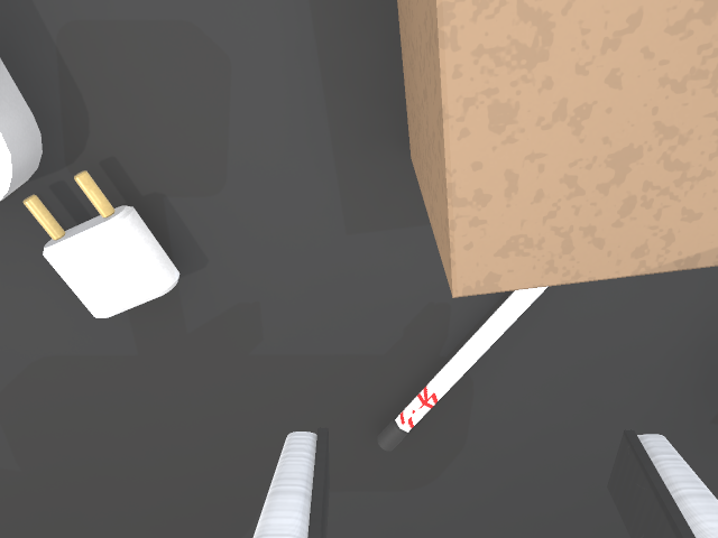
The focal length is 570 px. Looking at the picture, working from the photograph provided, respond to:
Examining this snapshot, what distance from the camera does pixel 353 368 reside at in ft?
0.731

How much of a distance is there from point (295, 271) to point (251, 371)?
0.049 metres

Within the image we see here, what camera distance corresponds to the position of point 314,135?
0.578 ft

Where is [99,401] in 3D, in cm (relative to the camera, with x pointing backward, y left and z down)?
(-22.9, 10.4, 5.3)

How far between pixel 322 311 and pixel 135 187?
0.249ft

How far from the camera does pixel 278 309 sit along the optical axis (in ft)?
0.684

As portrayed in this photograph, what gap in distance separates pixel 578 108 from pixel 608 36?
0.011 m

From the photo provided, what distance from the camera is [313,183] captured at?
7.24 inches

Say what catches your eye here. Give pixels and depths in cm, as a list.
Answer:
- pencil [458,365]: 21.4 cm
- plug [107,254]: 18.0 cm

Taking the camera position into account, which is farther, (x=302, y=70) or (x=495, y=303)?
(x=495, y=303)

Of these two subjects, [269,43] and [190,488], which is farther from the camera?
[190,488]

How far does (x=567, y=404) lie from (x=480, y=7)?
0.190 metres

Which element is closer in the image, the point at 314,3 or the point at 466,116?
the point at 466,116

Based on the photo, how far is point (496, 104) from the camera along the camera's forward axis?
0.299ft

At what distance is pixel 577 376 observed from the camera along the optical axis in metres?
0.228

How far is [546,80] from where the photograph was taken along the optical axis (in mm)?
89

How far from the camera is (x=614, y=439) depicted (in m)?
0.246

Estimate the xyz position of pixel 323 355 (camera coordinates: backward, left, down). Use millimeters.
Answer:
(-220, 14, 33)
